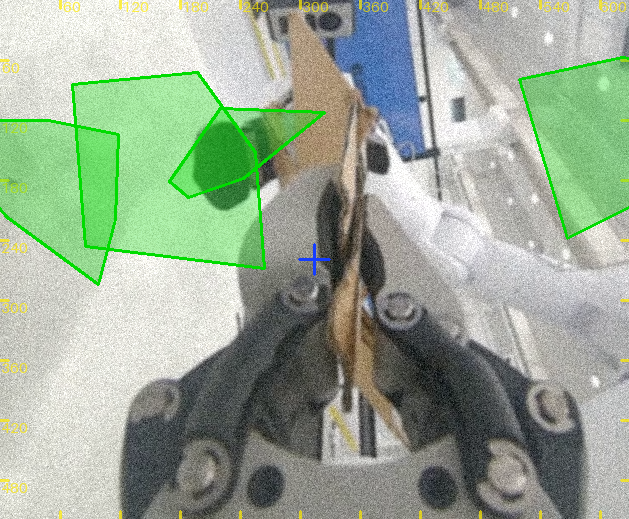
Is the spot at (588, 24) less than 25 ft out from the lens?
Yes.
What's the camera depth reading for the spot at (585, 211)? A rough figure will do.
About 17 ft.
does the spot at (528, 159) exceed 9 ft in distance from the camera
Yes.
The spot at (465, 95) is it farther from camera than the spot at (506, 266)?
Yes.
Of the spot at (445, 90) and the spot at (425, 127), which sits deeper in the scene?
The spot at (445, 90).
